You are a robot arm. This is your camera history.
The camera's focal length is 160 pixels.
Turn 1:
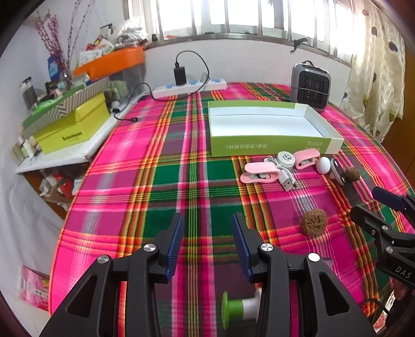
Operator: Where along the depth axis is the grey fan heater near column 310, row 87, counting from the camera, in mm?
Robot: 302mm
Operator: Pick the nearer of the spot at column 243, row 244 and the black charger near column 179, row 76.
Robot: the spot at column 243, row 244
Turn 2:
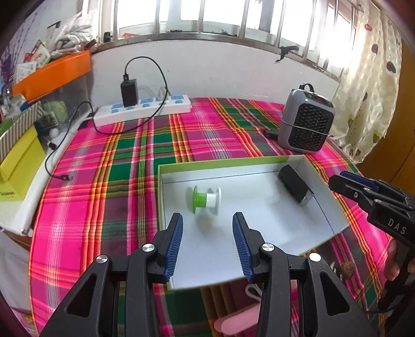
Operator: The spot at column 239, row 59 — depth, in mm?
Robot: 418mm
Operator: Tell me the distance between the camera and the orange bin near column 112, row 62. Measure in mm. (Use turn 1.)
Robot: 358mm
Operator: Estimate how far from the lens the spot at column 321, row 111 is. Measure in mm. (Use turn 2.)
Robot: 226mm
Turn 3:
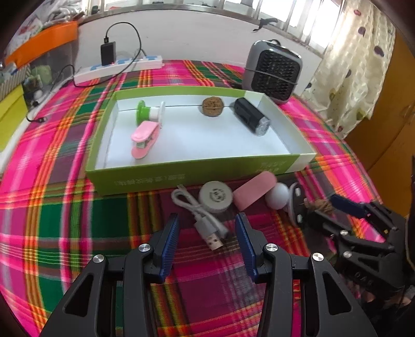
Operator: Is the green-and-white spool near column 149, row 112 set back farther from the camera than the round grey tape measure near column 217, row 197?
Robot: yes
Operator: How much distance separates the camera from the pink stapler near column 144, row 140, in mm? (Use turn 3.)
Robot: 136mm
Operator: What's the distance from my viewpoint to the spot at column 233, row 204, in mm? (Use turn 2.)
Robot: 205mm
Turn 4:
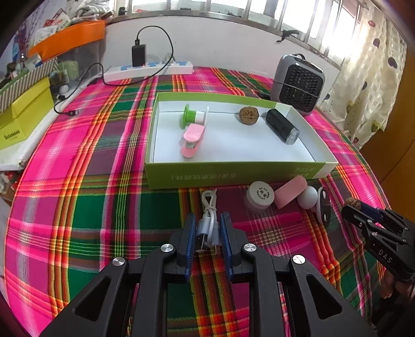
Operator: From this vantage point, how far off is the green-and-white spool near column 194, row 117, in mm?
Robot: 189mm
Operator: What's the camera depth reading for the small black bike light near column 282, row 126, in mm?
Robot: 217mm
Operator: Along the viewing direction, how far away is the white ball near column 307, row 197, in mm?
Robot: 145mm
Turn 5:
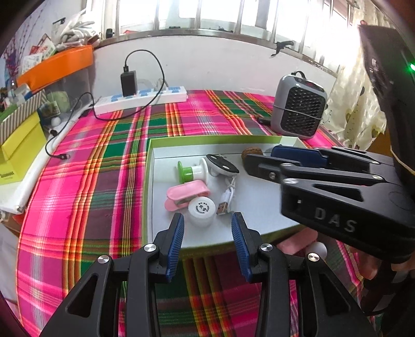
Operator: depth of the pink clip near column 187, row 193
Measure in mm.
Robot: 155mm
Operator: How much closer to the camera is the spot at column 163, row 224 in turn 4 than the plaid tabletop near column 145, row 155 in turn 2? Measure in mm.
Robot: 126mm
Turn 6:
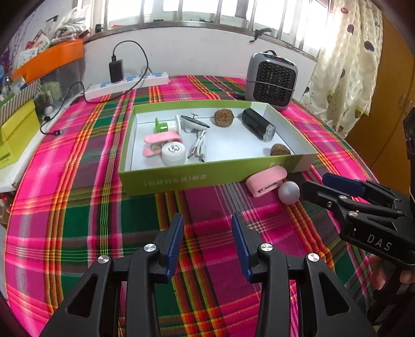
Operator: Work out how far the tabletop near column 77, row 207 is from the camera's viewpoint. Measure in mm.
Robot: 129mm
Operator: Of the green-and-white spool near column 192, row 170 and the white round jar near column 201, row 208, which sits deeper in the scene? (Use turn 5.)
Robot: the green-and-white spool
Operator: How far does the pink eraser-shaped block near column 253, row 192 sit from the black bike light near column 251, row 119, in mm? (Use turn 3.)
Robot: 121mm
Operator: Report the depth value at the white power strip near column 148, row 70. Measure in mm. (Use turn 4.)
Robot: 331mm
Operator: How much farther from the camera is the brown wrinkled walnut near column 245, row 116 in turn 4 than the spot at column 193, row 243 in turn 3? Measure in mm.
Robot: 105mm
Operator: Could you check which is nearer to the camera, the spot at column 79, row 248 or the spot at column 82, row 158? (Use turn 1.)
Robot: the spot at column 79, row 248
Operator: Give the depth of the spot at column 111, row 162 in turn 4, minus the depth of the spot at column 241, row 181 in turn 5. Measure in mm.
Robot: -46mm
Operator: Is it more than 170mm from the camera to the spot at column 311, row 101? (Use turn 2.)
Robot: yes
